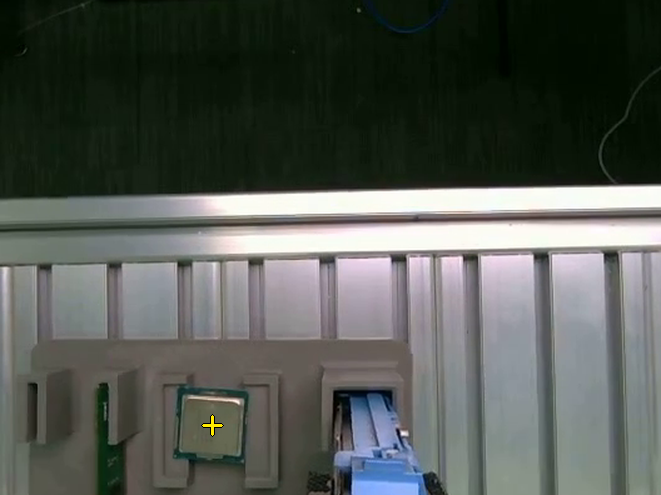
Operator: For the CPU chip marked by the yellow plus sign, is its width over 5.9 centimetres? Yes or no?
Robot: No
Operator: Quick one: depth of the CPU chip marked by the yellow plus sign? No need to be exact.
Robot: Approx. 25 centimetres
